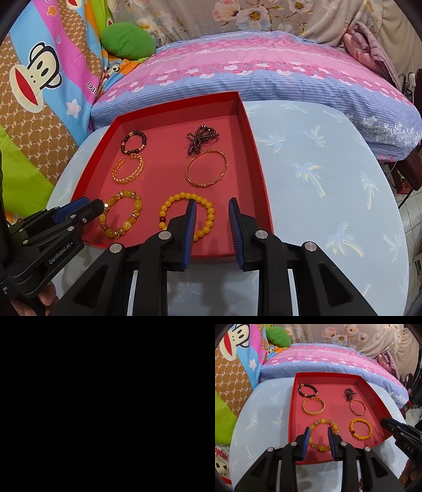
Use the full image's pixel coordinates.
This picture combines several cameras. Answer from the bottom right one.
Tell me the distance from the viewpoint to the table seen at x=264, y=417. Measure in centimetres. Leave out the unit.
17.5
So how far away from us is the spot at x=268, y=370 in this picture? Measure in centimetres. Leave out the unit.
30.2
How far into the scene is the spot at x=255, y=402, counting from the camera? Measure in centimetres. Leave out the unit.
20.2
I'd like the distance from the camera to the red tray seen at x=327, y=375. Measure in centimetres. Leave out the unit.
25.3
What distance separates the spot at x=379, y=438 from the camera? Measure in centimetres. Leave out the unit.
15.6
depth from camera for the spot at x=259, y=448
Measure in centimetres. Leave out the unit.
12.3
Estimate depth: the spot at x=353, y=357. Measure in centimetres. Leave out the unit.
56.1
